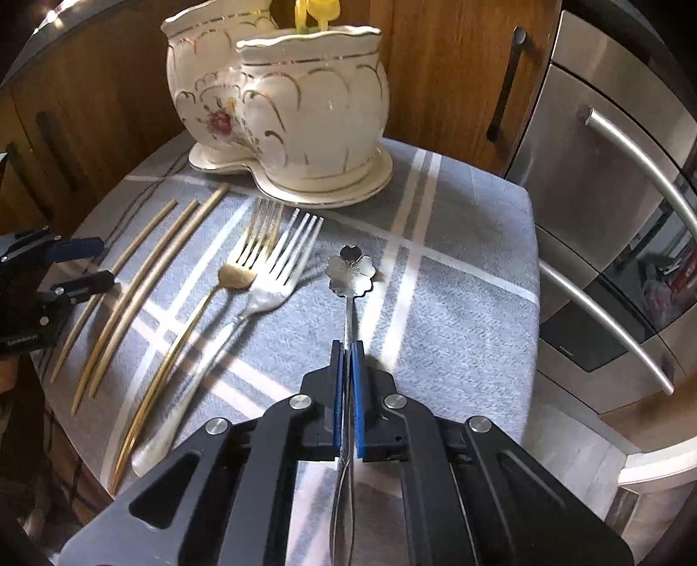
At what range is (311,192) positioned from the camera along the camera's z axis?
157 millimetres

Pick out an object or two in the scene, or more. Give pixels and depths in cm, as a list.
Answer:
- cream ceramic two-pot utensil holder (301, 109): 10.6 cm
- gold fork (201, 304): 13.7 cm
- silver flower-shaped spoon (350, 270): 15.3 cm
- silver fork (279, 278): 15.1 cm

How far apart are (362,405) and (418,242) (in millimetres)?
117

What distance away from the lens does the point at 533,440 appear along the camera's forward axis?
485 mm

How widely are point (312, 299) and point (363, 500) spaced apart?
107 millimetres

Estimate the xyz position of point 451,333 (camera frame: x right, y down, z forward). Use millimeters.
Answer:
(57, 26, 135)

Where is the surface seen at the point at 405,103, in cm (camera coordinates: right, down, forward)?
(7.9, -24.1, 28.9)

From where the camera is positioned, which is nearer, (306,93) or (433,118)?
(306,93)

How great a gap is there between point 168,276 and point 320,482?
15.4cm

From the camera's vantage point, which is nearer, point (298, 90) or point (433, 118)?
point (298, 90)

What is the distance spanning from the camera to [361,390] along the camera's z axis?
0.086 metres

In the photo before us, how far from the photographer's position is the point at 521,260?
16.1 cm

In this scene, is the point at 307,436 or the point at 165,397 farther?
the point at 165,397

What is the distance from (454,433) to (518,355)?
0.288 feet

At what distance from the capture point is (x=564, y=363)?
0.413 m

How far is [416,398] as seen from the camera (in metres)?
0.117

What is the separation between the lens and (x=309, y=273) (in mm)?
154

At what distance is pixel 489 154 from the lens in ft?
0.893
